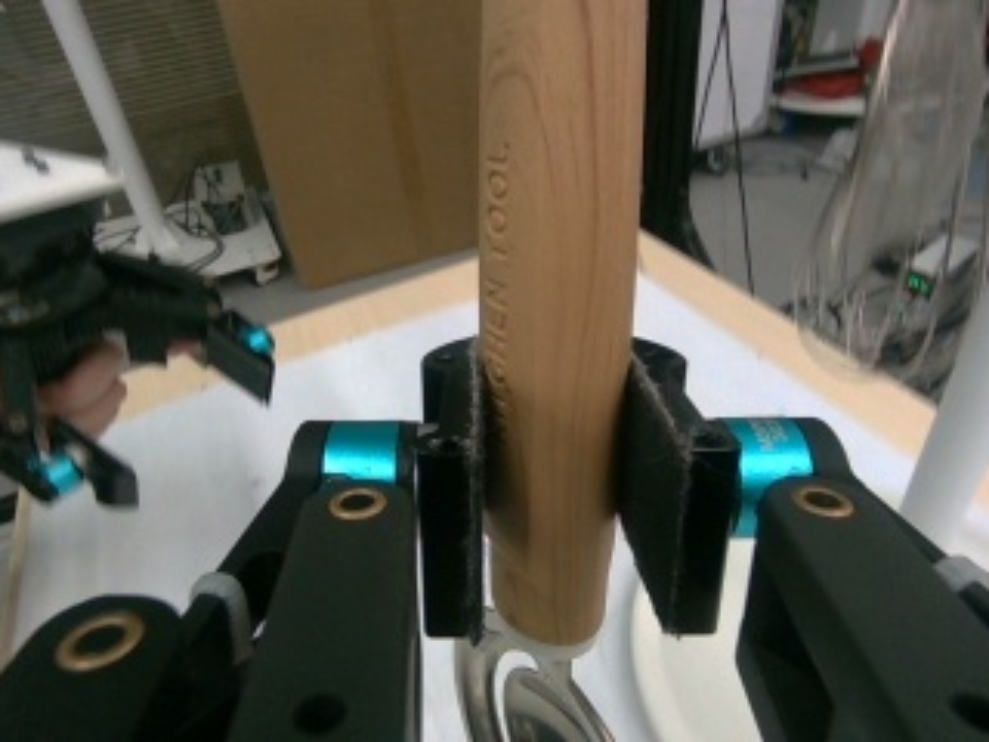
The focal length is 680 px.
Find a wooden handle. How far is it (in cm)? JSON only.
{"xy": [564, 44], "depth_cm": 7.9}
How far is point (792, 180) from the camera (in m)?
2.222
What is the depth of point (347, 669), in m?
0.045
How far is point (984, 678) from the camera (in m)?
0.045
